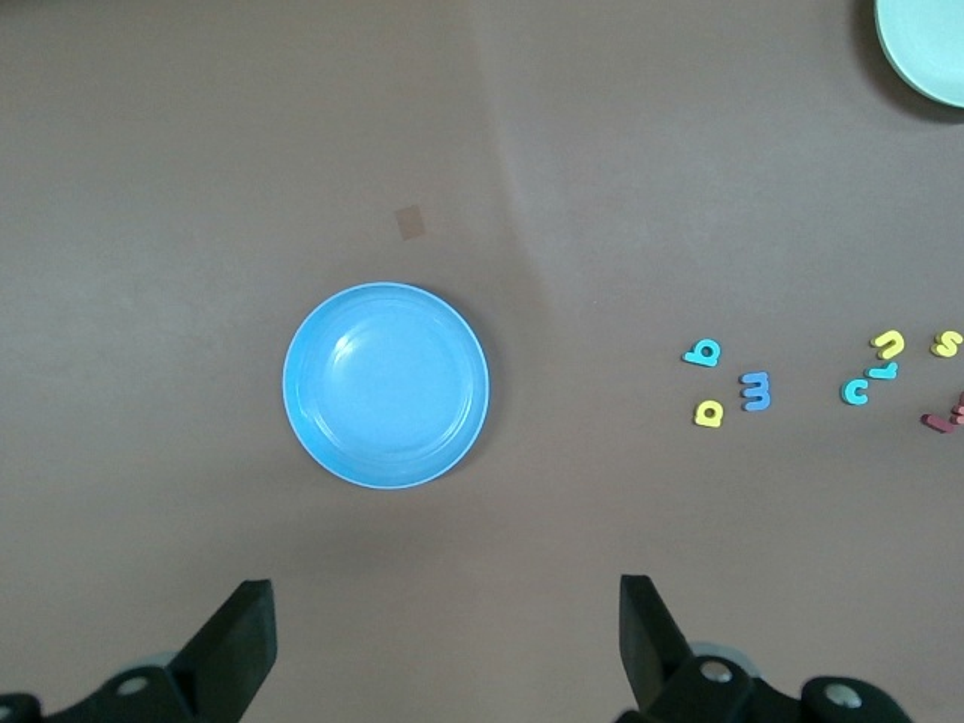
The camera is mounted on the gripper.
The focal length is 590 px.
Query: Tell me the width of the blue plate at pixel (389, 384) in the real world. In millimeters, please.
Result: 199
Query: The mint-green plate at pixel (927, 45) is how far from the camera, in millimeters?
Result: 527
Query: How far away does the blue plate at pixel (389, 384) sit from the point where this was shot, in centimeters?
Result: 57.4
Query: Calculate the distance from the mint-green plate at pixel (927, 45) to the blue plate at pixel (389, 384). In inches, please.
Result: 23.0
